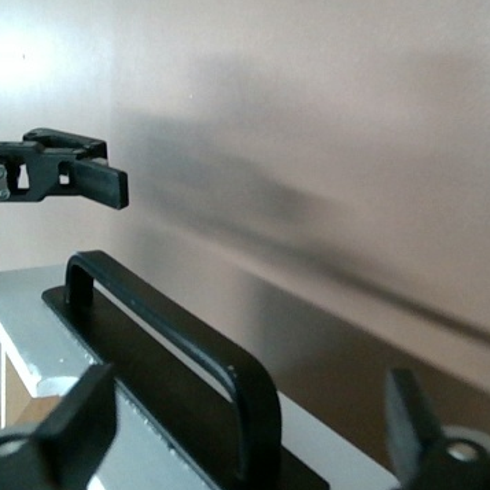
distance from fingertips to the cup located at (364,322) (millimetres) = no cup in this image
